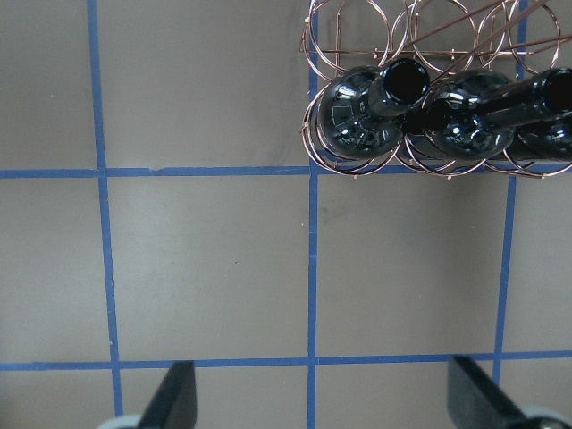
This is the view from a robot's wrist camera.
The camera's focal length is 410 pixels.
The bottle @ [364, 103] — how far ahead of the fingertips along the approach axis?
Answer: 13.4 cm
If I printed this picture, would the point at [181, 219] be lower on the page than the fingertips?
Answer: no
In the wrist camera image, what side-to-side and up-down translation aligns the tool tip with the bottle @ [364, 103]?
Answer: 4.0 cm right; 12.3 cm up
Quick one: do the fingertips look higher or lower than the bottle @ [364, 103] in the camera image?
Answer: lower
